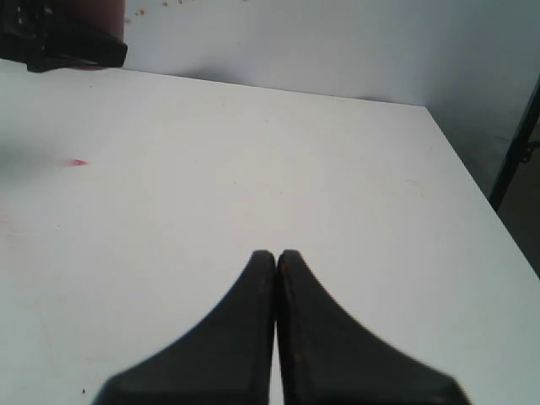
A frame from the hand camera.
1. remaining fingertip advance to the droplet located at (78,163)? Give it in centimetres.
34.3cm
2. If the gripper were to line up with the droplet located at (78,163), would it shift left or right?
left
